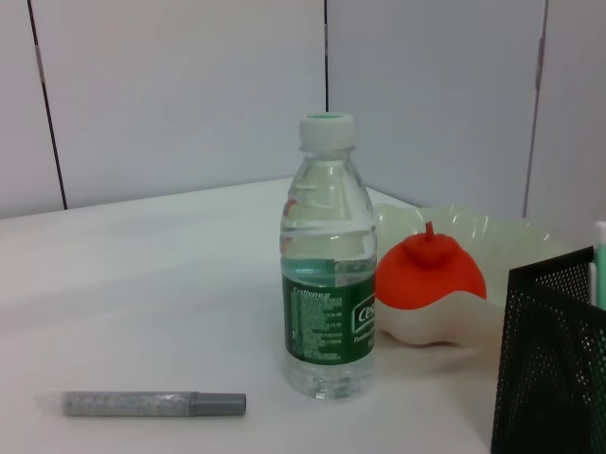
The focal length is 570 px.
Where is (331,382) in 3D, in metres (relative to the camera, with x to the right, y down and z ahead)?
(0.014, 0.096, 0.358)

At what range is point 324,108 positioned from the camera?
0.914 m

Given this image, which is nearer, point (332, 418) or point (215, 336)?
point (332, 418)

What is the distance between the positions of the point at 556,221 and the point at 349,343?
1.058 feet

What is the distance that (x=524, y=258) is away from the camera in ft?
1.635

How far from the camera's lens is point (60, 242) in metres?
0.653

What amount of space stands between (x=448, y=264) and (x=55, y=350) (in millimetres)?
300

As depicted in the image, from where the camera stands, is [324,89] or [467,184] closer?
[467,184]

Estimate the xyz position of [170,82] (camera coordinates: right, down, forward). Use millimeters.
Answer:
(-192, -202, 800)

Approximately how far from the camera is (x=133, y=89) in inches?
30.81

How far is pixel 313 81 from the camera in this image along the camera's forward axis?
2.931 ft

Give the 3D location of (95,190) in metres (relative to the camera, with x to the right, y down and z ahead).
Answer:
(-0.298, -0.052, 0.802)

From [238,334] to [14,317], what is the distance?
0.639 ft

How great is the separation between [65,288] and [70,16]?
1.241 ft

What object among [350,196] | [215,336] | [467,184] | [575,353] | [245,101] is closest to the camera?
[575,353]

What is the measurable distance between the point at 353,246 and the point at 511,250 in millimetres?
234

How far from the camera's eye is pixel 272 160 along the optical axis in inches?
35.56

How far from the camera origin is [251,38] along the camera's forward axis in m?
0.829

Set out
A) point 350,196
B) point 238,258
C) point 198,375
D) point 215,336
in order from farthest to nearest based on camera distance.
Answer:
point 238,258 > point 215,336 > point 198,375 > point 350,196

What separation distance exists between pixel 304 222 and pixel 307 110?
0.598m

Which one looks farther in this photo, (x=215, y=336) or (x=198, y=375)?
(x=215, y=336)

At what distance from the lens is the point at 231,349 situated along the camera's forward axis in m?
0.429

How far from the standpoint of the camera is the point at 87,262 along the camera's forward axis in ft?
1.957
